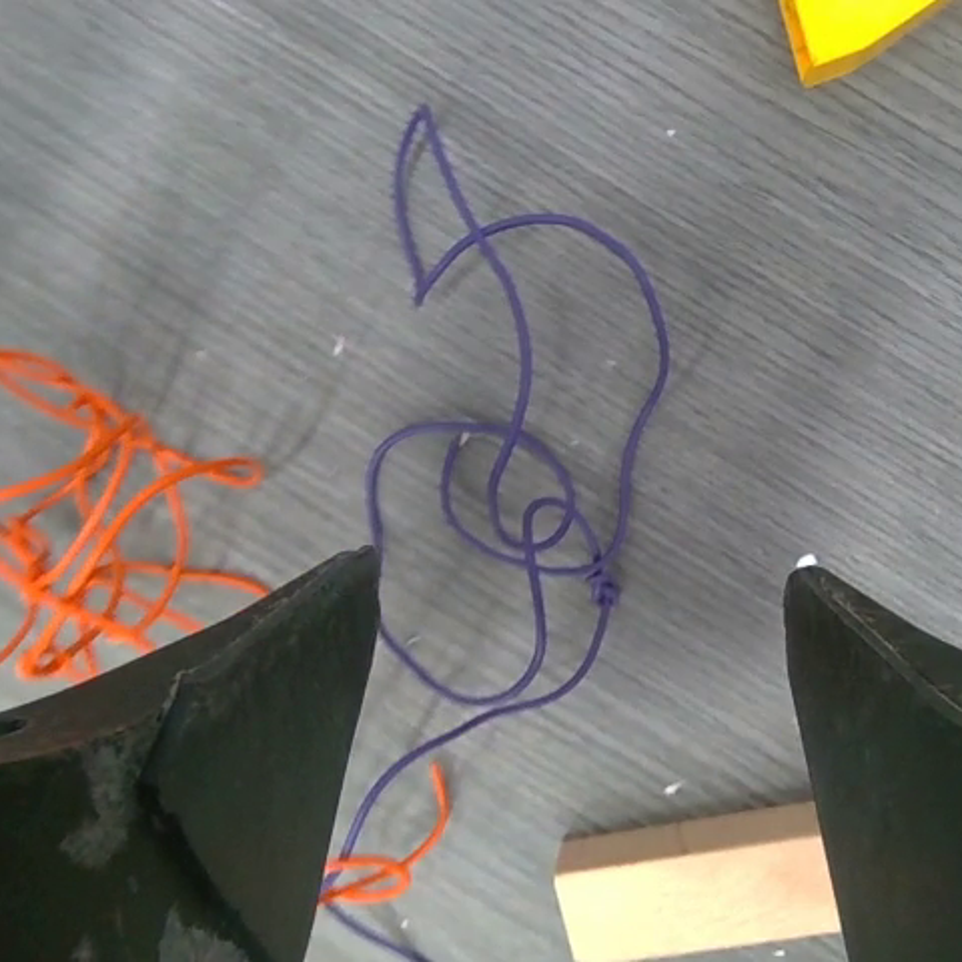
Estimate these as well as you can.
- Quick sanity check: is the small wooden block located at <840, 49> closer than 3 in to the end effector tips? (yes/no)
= No
